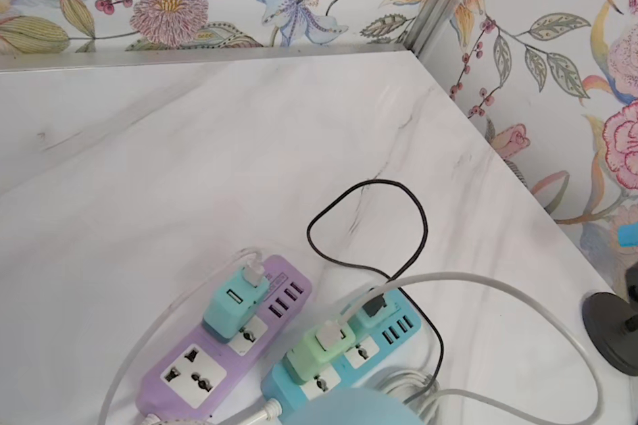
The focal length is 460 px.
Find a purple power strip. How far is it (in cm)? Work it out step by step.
Location: (159, 400)
Opposite edges: (199, 323), (251, 368)
Apparent span = sqrt((251 - 199)**2 + (368 - 323)**2) = 69 px
Actual span ~ 5.0 cm
Depth = focal length * actual span / apparent span = 460 * 5.0 / 69 = 33.3 cm
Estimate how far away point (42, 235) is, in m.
0.360
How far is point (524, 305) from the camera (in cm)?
57.3
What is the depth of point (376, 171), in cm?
58.3
